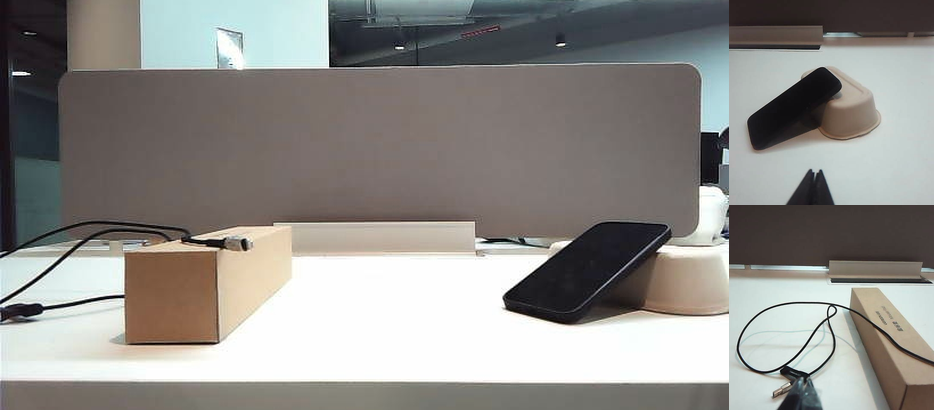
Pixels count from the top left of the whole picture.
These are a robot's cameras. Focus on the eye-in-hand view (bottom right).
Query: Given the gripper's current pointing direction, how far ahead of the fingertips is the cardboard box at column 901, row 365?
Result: roughly 11 centimeters
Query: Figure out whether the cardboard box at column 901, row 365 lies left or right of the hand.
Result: right
